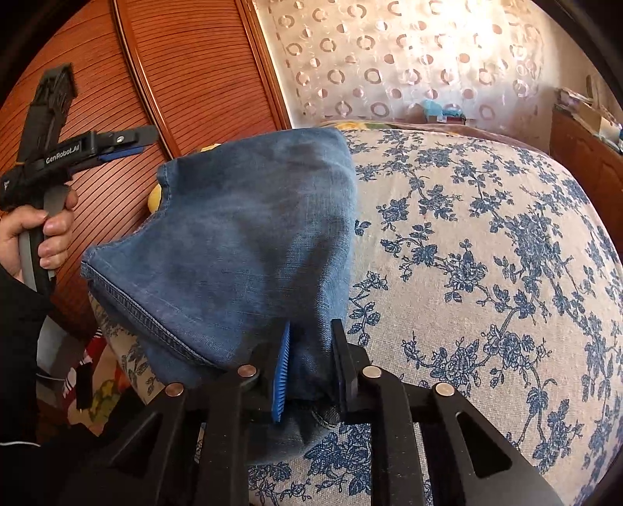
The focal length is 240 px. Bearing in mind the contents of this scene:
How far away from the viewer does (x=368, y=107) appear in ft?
5.706

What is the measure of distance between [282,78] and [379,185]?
2361 millimetres

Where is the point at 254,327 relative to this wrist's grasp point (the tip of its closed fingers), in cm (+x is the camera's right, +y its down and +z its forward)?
(-3.2, -0.3, 0.0)

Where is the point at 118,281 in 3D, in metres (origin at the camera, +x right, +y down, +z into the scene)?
(-0.143, 0.011, 0.140)

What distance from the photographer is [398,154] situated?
0.855ft

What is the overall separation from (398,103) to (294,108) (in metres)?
1.019

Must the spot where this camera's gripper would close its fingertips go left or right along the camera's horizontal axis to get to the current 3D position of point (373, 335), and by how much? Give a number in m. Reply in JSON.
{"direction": "right", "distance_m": 0.034}

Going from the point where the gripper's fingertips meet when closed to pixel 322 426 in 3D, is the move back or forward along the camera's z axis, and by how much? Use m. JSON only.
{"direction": "back", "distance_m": 0.036}

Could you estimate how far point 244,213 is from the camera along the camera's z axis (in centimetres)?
19.9

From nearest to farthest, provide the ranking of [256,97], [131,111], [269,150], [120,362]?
[120,362] → [269,150] → [131,111] → [256,97]

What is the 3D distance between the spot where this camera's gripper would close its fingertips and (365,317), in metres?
0.032

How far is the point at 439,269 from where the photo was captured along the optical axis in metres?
0.142

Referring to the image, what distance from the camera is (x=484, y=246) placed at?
143 mm

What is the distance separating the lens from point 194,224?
0.698 ft

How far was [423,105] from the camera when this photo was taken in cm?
150.1

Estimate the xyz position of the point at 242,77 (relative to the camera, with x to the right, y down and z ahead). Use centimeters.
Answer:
(-33.6, -95.9, 91.3)

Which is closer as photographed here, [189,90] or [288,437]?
[288,437]

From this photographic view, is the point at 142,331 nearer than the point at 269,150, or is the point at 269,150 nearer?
the point at 142,331

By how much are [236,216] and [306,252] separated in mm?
87

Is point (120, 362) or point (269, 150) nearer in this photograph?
point (120, 362)

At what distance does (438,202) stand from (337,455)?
7.92 inches

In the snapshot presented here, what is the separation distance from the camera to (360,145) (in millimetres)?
301

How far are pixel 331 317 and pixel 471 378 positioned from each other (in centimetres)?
8.2

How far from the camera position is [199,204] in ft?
0.787

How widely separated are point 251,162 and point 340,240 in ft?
0.529

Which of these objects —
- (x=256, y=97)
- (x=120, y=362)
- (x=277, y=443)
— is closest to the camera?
(x=277, y=443)

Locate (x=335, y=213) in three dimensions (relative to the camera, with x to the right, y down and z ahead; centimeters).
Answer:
(1.8, -3.7, 16.4)
